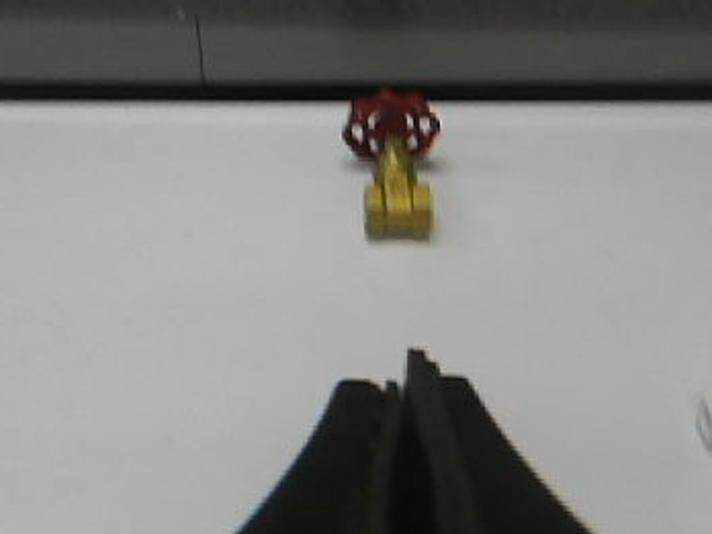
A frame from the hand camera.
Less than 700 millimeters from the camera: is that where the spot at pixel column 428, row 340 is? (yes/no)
yes
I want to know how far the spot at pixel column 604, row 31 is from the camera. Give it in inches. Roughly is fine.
Roughly 23 inches from the viewpoint.
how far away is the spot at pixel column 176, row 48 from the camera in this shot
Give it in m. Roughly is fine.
The depth is 0.58 meters.
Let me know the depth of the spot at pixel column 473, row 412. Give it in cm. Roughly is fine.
It's roughly 11 centimeters from the lens.
